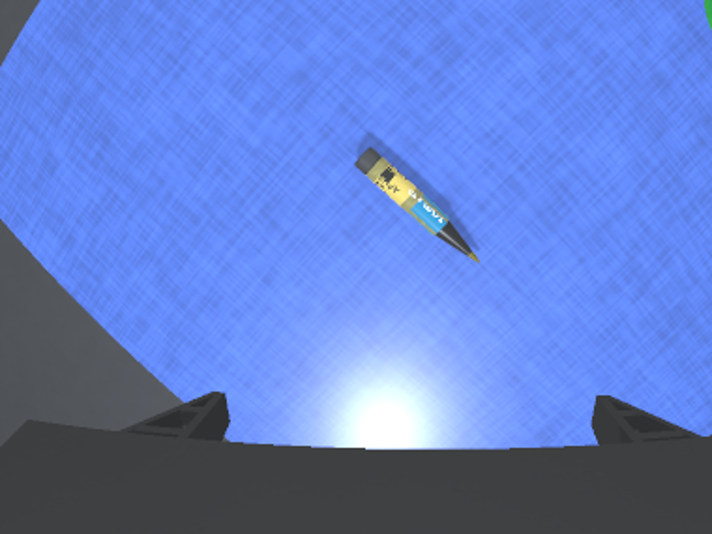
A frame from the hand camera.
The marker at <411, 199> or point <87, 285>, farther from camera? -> point <87, 285>
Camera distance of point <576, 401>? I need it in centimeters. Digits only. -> 41.8
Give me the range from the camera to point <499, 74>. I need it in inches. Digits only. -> 14.3
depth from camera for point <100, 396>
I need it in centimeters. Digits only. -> 127.7
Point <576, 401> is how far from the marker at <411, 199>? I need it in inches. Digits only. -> 8.9
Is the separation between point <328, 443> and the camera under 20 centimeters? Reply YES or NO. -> NO
